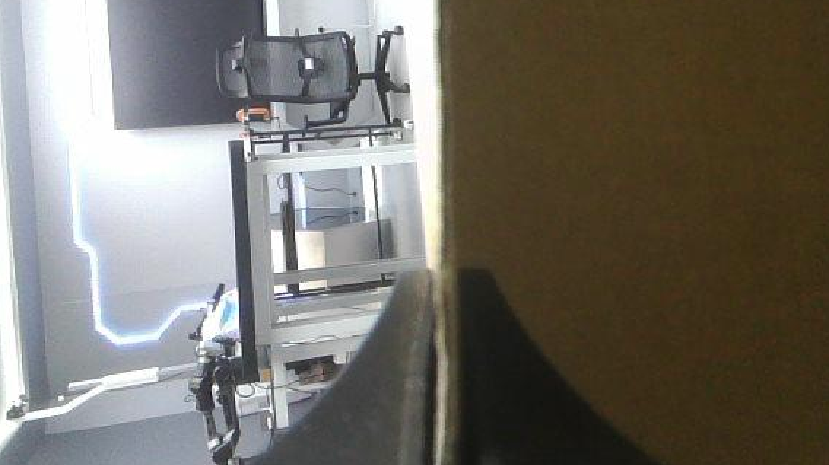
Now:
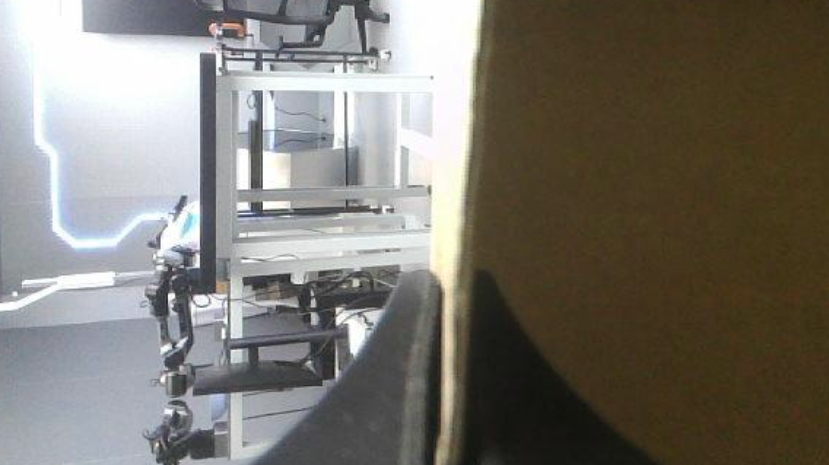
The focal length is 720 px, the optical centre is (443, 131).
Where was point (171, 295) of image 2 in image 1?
[215, 386]
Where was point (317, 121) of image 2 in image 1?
[347, 196]
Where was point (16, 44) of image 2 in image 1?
[53, 148]
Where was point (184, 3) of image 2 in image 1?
[211, 93]
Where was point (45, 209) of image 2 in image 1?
[88, 308]
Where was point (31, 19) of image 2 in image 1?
[66, 123]
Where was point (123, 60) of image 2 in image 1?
[155, 154]
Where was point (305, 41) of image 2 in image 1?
[330, 118]
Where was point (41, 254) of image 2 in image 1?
[86, 354]
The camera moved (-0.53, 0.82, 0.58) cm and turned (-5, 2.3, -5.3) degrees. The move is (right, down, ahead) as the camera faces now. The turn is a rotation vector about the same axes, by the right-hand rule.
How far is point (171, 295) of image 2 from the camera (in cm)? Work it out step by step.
Same point in image 1: (215, 386)
Lens distortion: small
Corrected for the turn = (215, 386) rotated by (5, -2.3, 5.3) degrees = (169, 297)
Disparity in x = 169 - 171 = -2 px, too small to triangulate
Depth ~ 204.7 cm
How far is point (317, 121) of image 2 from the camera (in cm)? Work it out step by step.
Same point in image 1: (347, 196)
Lens distortion: small
Corrected for the turn = (347, 196) rotated by (5, -2.3, 5.3) degrees = (315, 123)
Disparity in x = 315 - 317 = -2 px, too small to triangulate
Depth ~ 398.9 cm
